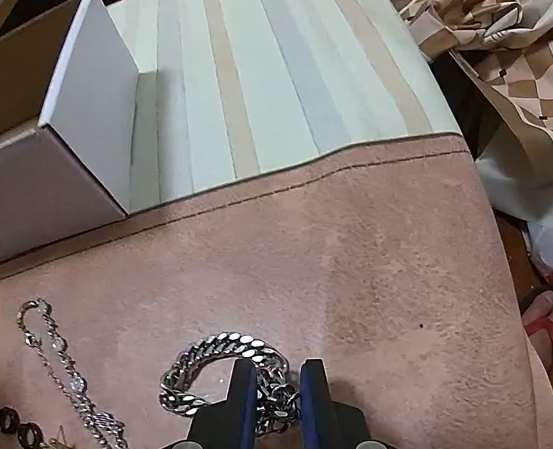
The estimated depth of the open cardboard box located at x=14, y=208 from the camera is sixteen centimetres.
Relative to the camera, the striped cloth located at x=281, y=68 sits at a depth of twenty-two centimetres.
Along the camera's viewing axis, the point at x=481, y=226 is sixteen centimetres out.
Comparing the small gold earring located at x=57, y=448 with the sandal located at x=547, y=328, the object at greater depth is the sandal.
Along the camera's viewing axis, the point at x=113, y=381 is fifteen centimetres out.
The image puts the point at x=381, y=356 at a depth of fourteen centimetres.
Measured from the camera, the point at x=350, y=46 sits behind the point at x=75, y=344 by six centimetres.
